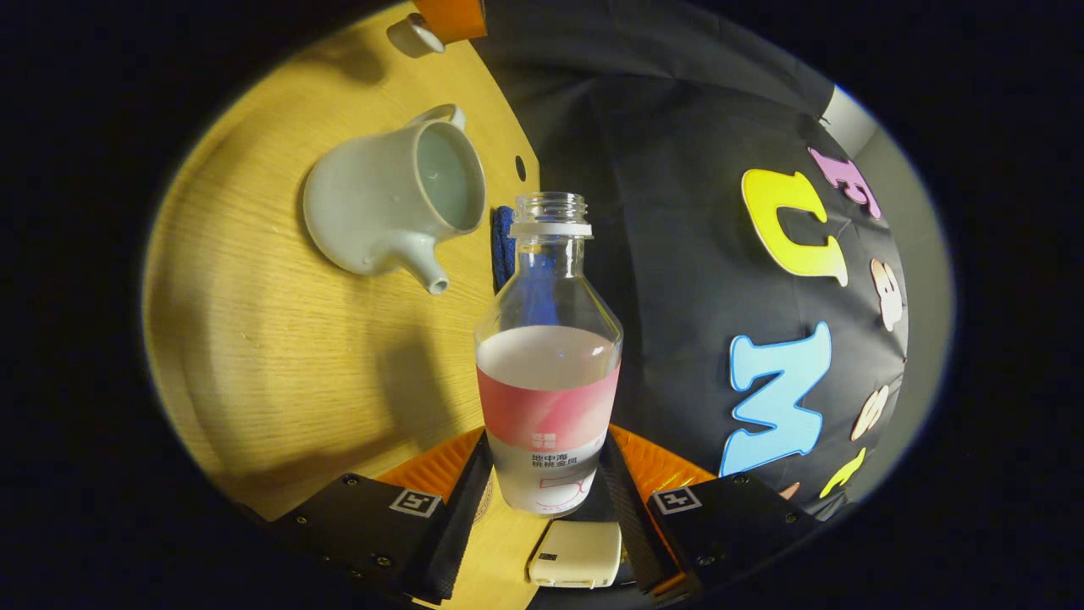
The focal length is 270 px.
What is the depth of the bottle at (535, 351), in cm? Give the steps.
Real size ~ 5.1 cm
Edge pixels: (475, 345), (619, 361)
Apparent size = sqrt((619 - 475)**2 + (361 - 345)**2) = 145 px
Depth = focal length * real size / apparent size = 270 * 5.1 / 145 = 9.5 cm
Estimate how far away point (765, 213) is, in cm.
40.4
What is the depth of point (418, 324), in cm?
19.4
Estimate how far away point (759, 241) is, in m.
0.410
